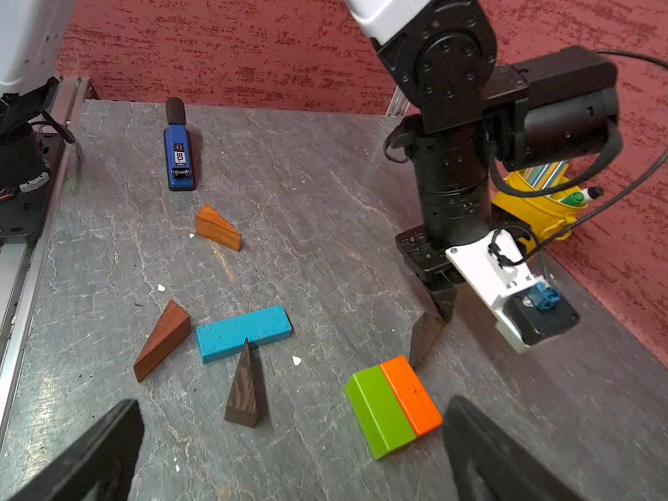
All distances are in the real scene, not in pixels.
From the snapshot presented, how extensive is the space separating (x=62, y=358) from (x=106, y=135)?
1.151ft

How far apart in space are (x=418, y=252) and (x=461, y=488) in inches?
9.41

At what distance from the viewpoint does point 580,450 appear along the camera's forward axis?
1.169 ft

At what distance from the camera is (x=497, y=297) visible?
0.265 m

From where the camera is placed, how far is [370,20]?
0.669 feet

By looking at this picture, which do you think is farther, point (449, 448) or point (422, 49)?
point (422, 49)

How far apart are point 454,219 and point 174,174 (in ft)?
1.135

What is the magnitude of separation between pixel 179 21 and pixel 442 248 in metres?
0.604

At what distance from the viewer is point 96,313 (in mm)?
279

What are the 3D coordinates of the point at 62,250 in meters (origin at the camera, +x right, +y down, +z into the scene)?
(-0.295, 0.001, 0.307)

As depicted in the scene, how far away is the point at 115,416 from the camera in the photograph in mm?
76

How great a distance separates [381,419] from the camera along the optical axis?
278mm

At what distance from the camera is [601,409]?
1.306ft

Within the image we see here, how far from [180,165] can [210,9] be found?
1.158ft

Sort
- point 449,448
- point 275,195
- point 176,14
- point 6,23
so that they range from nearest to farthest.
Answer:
point 449,448 < point 6,23 < point 275,195 < point 176,14

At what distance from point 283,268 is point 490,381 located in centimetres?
25.4

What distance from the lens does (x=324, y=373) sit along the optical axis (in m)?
0.318

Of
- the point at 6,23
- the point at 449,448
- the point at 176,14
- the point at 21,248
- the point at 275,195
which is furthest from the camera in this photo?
the point at 176,14

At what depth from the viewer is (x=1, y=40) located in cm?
21.2

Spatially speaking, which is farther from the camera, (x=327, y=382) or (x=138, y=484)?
(x=327, y=382)

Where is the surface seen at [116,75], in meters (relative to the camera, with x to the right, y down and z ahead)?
(-0.427, -0.321, 0.560)

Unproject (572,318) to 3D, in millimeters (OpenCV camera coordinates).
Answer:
(159, 43, 245)
